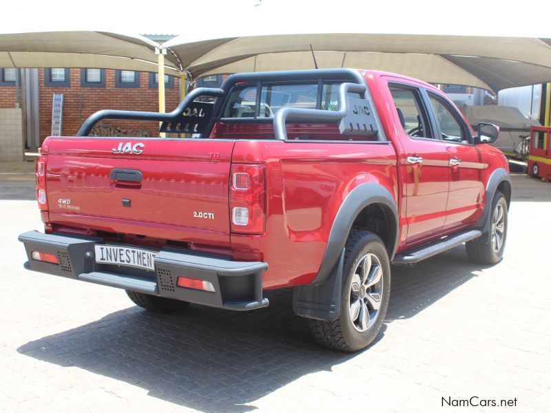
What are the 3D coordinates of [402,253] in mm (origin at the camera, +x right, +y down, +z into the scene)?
(972, 361, 4953)

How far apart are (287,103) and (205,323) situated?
188 centimetres

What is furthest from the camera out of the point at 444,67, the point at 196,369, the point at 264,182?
the point at 444,67

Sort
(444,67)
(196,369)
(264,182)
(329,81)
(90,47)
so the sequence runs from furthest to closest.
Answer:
1. (444,67)
2. (90,47)
3. (329,81)
4. (196,369)
5. (264,182)

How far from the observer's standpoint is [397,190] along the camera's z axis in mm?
4566

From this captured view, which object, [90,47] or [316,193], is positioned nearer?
[316,193]

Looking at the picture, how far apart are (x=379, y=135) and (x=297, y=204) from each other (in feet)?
4.47

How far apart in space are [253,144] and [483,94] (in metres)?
24.0

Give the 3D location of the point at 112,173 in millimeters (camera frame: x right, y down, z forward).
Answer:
(-960, -193, 3816)

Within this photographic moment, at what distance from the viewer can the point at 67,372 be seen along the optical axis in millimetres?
3852

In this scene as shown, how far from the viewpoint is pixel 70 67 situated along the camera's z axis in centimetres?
2002

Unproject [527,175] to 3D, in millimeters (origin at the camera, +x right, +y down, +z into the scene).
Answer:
(7080, -879, 18172)

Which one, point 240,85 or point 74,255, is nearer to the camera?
point 74,255

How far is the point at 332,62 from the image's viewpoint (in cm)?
2055

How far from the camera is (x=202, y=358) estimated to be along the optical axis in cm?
411

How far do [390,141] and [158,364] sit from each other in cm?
220

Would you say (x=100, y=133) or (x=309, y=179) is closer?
(x=309, y=179)

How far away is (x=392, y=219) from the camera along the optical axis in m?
4.50

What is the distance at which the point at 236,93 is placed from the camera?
18.2 ft

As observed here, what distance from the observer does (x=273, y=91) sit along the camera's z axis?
5.36 metres

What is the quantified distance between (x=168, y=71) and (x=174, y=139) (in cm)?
1669

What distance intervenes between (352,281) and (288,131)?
1.49 m

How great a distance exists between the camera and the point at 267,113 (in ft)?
17.5
